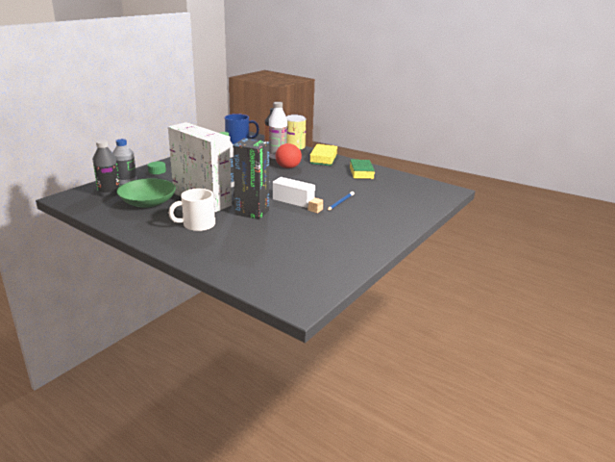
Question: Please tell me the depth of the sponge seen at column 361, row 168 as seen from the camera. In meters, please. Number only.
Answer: 1.67

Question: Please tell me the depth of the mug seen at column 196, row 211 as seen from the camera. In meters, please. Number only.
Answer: 1.30

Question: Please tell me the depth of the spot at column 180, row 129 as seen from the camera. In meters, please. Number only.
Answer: 1.41

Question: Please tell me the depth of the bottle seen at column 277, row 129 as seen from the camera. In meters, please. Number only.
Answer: 1.76

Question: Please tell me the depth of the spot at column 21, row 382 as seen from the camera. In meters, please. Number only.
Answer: 2.03

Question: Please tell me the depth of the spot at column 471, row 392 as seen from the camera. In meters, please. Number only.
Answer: 2.07

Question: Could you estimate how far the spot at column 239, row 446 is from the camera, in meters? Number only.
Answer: 1.80

